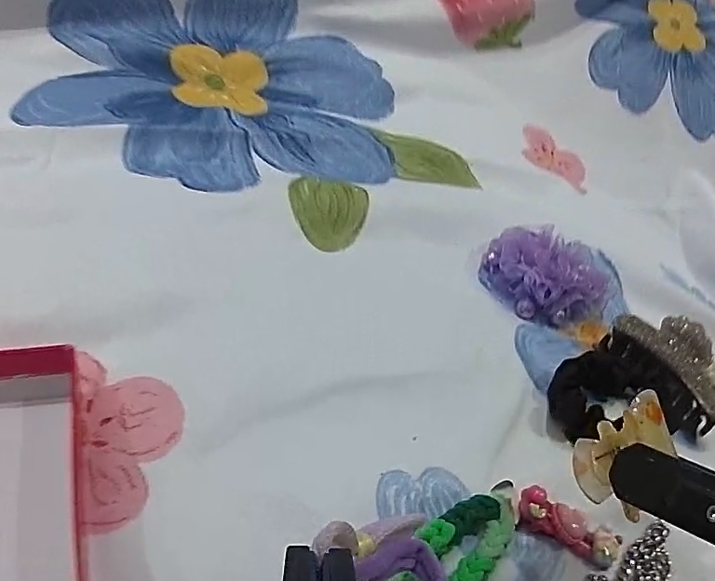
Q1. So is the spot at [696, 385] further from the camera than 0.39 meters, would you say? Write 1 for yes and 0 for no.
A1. 0

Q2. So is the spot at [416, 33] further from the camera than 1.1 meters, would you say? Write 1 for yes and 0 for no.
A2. 0

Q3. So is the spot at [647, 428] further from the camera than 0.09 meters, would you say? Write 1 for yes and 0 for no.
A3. 1

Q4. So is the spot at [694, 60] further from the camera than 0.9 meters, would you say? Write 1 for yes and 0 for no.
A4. 0

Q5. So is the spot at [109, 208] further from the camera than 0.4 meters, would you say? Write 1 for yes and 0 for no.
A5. 0

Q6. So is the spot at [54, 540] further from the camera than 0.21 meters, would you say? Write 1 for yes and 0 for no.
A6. 0

